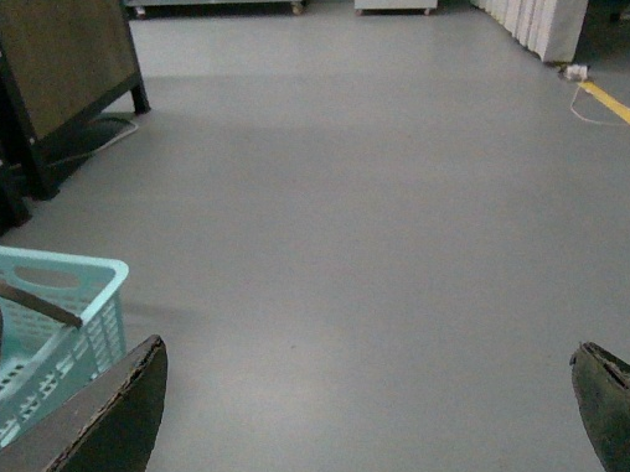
**Question:** Point 11,118 further away than point 592,374?
**Answer:** Yes.

**Question:** Point 6,167 further away than point 301,372?
**Answer:** Yes.

**Question:** Point 19,466 further away than point 122,340?
**Answer:** No.

**Question:** Estimate depth: point 628,446. No need to be exact.
**Answer:** 3 in.

**Question:** How long would a straight line from point 6,167 to point 11,118 be? No need to be exact.
**Answer:** 5 in.

